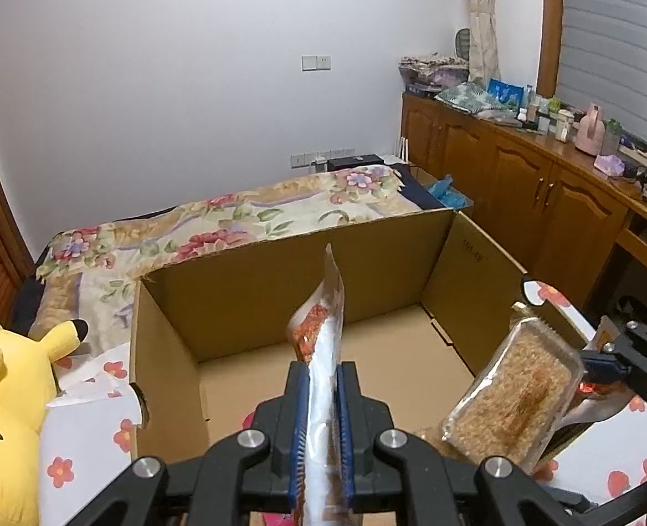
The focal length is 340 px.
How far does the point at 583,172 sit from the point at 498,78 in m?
0.950

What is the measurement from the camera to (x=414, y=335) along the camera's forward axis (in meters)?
0.352

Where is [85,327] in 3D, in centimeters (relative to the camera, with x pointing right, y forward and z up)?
(-51.5, 59.4, -13.1)

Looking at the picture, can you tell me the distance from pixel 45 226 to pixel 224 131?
125.2cm

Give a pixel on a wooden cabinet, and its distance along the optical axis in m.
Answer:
(539, 193), 1.232 m

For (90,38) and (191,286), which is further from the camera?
(90,38)

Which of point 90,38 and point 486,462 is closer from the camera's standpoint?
point 486,462

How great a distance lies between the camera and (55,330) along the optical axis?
0.511 meters

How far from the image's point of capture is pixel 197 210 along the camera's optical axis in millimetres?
1145

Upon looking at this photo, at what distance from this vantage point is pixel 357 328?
0.362 m

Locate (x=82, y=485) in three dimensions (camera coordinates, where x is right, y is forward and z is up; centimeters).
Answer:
(-22.8, 20.6, -20.3)

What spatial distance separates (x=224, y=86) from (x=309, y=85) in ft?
1.564

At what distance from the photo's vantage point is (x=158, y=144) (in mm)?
1629

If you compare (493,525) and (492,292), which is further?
(492,292)

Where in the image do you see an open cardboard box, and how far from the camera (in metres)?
(272,298), 0.310 metres

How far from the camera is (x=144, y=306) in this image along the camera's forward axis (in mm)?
236

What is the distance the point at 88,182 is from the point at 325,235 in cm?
188.6

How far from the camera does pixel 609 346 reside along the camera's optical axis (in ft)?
0.443

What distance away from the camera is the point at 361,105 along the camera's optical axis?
1.935 meters
